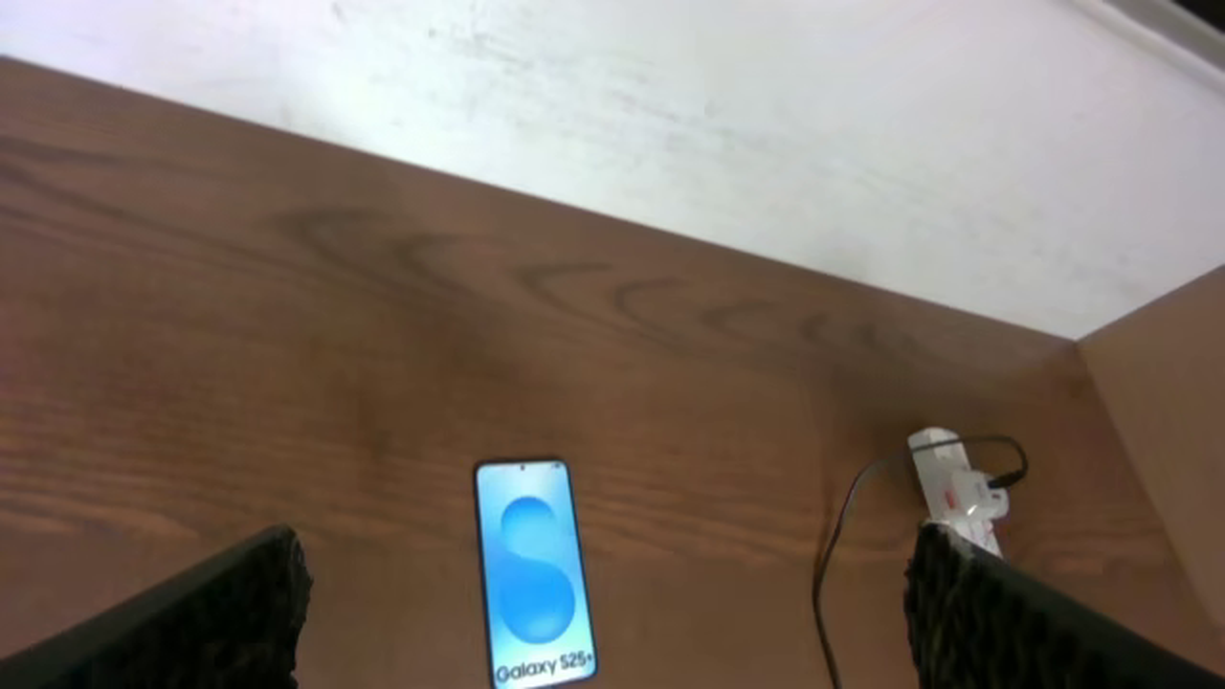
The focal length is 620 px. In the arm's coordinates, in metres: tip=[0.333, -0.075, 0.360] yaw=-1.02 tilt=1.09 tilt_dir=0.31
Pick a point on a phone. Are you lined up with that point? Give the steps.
Phone: at (538, 613)
Where the gripper would land if lowered straight down: below the image
Offset right in the image ≈ 0.107 m
Offset up in the image ≈ 0.059 m
Image right, in the arm's axes = (cos(yaw), sin(yaw)) = (cos(-1.02), sin(-1.02)) = (0.523, -0.852)
Image up, in the arm's axes = (-sin(yaw), cos(yaw)) = (0.852, 0.523)
Move = offset right × image right + offset up × image up = 0.107 × (0.523, -0.852) + 0.059 × (0.852, 0.523) = (0.106, -0.060) m
Target = tip + move = (0.333, -0.075) + (0.106, -0.060) = (0.439, -0.135) m
Distance to move = √(0.106² + (-0.060)²) = 0.122 m
Lined up (within 0.02 m)? 0.122 ≥ 0.02, so no
